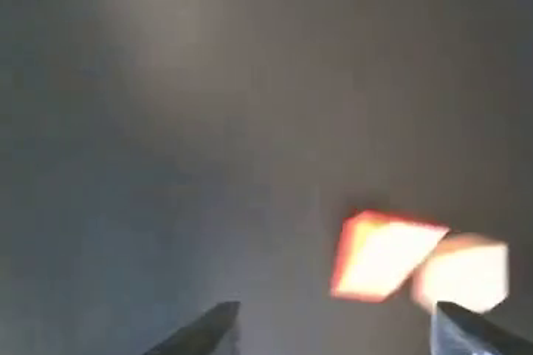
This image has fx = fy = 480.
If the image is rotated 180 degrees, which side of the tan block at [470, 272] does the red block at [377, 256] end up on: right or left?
Right
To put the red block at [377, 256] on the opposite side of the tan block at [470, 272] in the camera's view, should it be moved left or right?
Right
